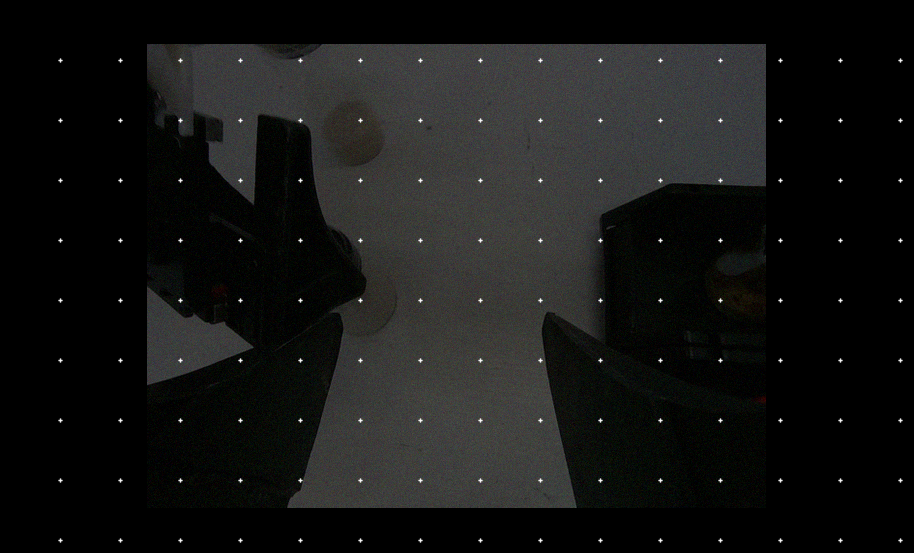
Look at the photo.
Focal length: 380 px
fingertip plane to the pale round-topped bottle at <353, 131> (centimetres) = 27.7
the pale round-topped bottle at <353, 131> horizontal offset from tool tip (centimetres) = 10.0 to the left
